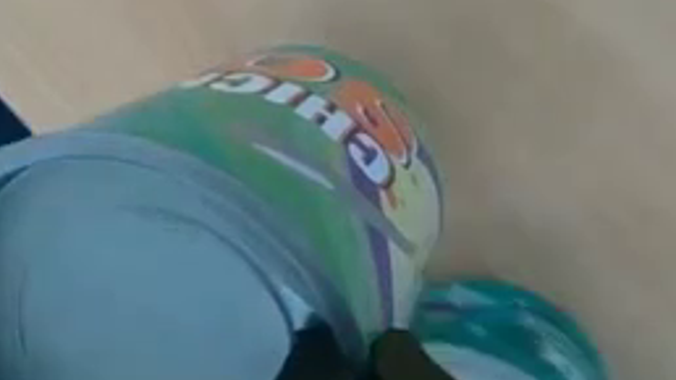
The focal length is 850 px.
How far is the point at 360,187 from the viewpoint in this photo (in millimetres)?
121

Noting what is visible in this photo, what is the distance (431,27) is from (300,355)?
12.0 centimetres

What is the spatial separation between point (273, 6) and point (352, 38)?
0.02 meters

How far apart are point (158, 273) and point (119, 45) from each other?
0.13m

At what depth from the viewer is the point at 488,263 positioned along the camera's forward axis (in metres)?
0.21

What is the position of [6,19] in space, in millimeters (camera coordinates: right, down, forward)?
(-95, -49, 237)

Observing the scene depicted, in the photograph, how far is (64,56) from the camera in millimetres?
236

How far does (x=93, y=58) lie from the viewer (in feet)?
0.76

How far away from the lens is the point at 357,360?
0.304 feet

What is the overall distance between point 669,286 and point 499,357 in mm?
45

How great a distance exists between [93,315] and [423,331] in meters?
0.10

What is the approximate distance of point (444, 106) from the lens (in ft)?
0.66

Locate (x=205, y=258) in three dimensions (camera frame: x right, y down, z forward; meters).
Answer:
(-0.017, 0.009, 0.109)

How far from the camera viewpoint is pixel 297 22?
0.678ft

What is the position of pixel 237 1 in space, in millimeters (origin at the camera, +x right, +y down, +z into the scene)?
(-25, -47, 210)

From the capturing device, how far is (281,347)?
0.11 meters

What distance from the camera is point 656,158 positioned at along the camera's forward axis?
0.19 meters

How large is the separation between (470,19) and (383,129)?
0.192 feet
